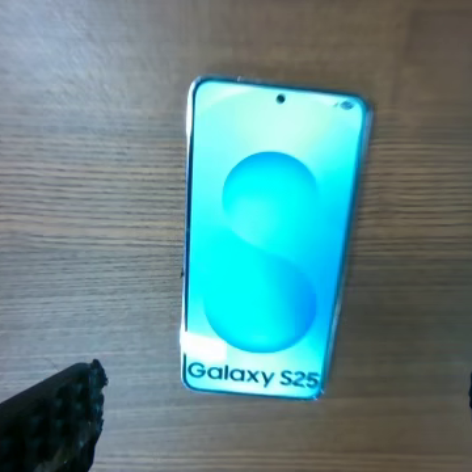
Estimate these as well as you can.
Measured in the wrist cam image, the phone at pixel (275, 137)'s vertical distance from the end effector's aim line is 3.4 cm up.
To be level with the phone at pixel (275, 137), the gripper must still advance 9.6 cm.
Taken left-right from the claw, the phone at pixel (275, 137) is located 0.7 cm to the left.
